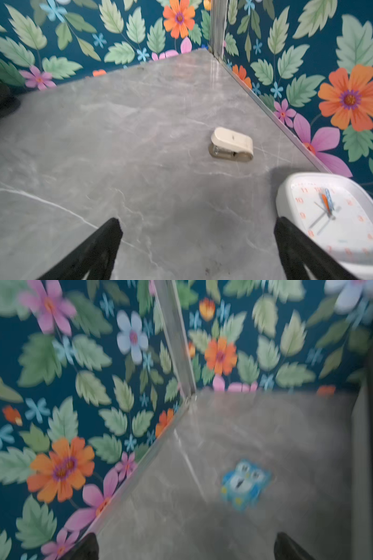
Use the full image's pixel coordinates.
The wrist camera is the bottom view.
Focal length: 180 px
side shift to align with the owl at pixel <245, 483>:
9.1cm to the right
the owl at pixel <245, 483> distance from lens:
28.4cm
